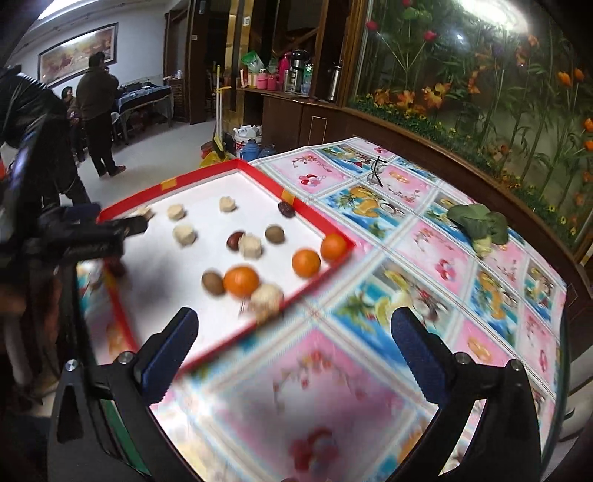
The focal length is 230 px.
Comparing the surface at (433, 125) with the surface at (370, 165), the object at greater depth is the surface at (433, 125).
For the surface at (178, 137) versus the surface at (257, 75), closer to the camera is the surface at (257, 75).
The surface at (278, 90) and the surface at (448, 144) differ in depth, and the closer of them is the surface at (448, 144).
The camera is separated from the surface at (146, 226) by 17.6 cm.
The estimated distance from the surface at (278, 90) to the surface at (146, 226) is 169.4 cm.
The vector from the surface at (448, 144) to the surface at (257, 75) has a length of 141.8 cm.
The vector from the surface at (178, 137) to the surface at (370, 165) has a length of 284.0 cm.
